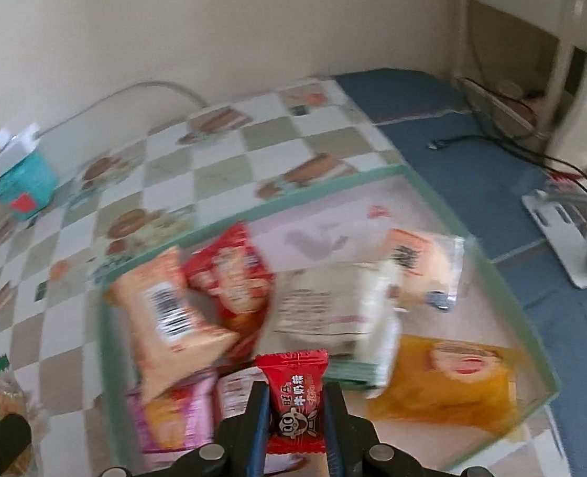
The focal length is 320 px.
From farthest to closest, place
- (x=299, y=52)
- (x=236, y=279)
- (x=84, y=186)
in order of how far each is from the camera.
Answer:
(x=299, y=52), (x=84, y=186), (x=236, y=279)

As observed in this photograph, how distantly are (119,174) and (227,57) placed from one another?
22.9 centimetres

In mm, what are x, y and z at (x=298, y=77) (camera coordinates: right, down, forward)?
(8, -266, 482)

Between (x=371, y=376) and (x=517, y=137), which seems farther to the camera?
(x=517, y=137)

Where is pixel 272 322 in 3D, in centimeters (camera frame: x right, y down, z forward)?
(-1.3, 5.1, 19.1)

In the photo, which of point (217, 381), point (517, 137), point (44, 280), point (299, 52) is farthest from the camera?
point (299, 52)

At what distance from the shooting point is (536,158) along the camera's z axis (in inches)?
12.71

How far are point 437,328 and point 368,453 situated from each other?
0.551 feet

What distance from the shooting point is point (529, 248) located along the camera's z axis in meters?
0.245

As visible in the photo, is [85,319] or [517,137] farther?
[517,137]

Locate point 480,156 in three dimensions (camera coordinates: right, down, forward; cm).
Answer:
(21.9, -10.8, 33.0)

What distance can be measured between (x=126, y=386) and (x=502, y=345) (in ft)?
0.948

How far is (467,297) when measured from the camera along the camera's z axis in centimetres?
22.0

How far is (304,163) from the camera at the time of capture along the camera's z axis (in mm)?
340

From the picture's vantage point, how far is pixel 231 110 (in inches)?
17.10

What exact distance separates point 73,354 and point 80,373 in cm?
2.4

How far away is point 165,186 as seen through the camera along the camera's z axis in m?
0.356

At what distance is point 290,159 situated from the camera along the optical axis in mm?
347

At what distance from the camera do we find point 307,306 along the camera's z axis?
0.177 meters

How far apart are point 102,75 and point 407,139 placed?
42.2 cm

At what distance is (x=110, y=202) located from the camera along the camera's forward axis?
36.1cm

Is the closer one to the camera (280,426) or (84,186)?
(280,426)

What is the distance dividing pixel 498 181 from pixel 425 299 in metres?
0.213
